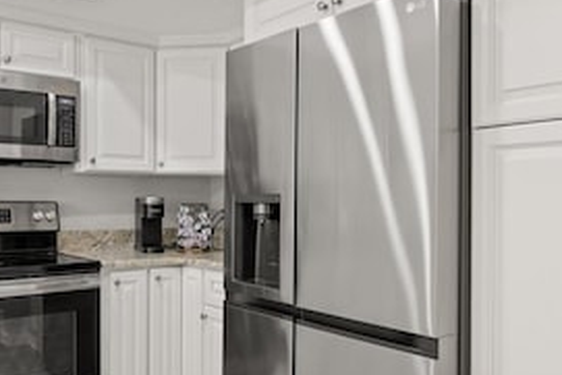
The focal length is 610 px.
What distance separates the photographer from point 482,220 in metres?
1.73

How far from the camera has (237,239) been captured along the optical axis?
2323 millimetres

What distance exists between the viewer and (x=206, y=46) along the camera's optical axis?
3470 mm

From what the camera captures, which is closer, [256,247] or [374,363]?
[374,363]

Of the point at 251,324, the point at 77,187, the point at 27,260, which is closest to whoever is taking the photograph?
the point at 251,324

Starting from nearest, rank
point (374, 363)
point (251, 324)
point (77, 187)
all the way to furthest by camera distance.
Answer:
point (374, 363) < point (251, 324) < point (77, 187)

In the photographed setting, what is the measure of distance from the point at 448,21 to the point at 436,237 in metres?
0.58

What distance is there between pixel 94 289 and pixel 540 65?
2.05 metres

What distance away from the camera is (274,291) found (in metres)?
2.14

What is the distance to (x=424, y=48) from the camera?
5.62 feet

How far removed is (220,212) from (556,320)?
243 centimetres

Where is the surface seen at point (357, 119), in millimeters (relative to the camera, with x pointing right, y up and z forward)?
(219, 202, 1876)

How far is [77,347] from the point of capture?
8.92ft

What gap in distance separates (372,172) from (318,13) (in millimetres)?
737

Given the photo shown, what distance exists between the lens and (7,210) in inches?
115

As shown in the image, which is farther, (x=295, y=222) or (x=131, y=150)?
(x=131, y=150)

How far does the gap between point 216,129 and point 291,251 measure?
152 cm

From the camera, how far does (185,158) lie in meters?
3.42

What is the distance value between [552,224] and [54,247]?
2.45m

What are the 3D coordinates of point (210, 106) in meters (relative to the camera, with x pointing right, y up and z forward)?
(-0.41, 0.45, 3.45)

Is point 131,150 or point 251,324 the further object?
point 131,150

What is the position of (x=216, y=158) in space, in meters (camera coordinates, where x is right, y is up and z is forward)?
(-0.38, 0.16, 3.41)

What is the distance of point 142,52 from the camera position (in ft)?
11.1
